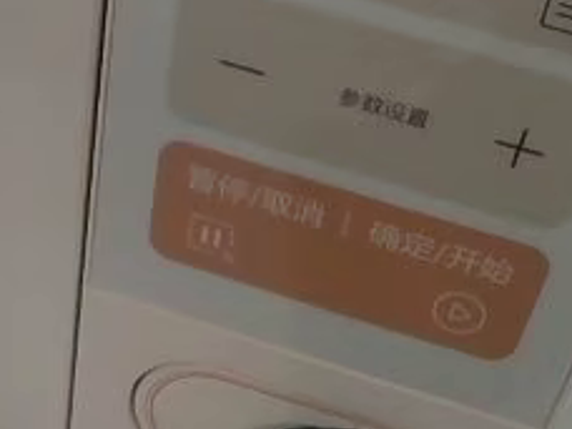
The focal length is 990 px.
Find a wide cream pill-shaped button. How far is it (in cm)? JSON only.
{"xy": [224, 420], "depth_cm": 17.2}
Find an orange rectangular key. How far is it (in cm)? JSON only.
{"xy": [342, 282], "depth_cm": 14.9}
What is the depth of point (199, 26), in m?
0.13
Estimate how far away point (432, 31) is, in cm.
12.5
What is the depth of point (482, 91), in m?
0.13
